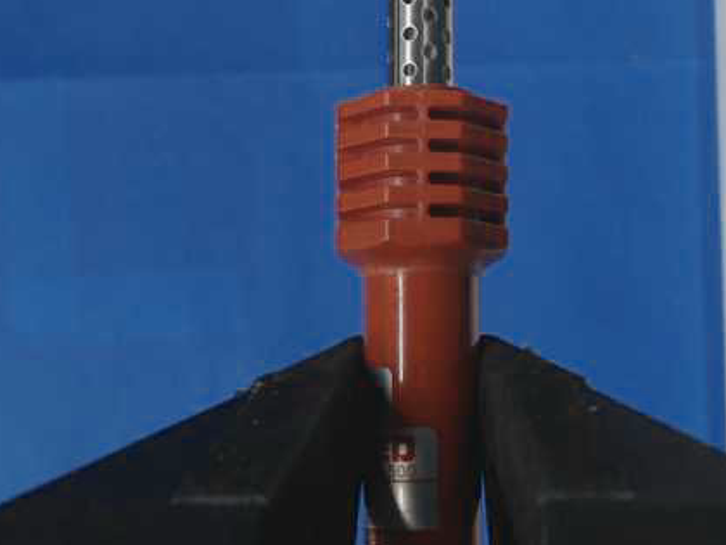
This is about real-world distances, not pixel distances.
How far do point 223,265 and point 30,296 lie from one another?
2.02 inches

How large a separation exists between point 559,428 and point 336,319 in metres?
0.19

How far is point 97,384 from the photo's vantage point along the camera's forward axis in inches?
11.58

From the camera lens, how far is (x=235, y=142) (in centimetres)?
29.6

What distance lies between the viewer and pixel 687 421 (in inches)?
11.11

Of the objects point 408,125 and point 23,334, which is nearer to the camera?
point 408,125

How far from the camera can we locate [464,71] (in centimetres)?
29.4

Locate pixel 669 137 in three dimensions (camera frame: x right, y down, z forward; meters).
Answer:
(0.079, -0.035, 0.287)

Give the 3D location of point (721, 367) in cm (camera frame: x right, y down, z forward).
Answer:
(9.2, 2.4, 28.2)

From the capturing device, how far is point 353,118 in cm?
15.7

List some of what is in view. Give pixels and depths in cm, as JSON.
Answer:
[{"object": "soldering iron", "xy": [420, 203], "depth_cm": 14.9}]

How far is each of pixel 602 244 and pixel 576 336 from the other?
2.5 centimetres

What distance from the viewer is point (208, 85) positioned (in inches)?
11.72

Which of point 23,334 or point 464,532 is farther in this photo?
point 23,334

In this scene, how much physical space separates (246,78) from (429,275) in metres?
0.16

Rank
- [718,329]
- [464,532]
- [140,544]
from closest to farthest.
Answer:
[140,544] < [464,532] < [718,329]

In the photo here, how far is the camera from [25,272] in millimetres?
298

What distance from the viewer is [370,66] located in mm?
295
